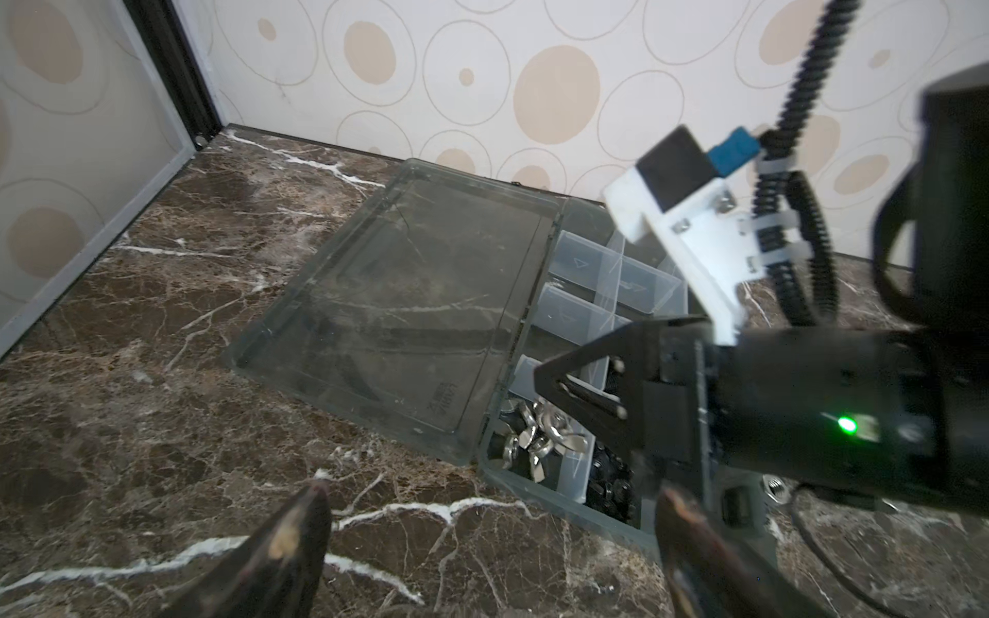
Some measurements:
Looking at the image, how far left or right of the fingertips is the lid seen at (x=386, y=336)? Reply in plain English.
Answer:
The lateral move that lines the hand up with the lid seen at (x=386, y=336) is 3.6in left.
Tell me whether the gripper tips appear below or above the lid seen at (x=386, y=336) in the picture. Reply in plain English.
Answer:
In the picture, the gripper tips are below the lid seen at (x=386, y=336).
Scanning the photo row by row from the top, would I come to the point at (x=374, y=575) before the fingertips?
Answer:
No.
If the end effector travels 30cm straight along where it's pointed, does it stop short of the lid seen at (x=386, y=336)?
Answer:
no
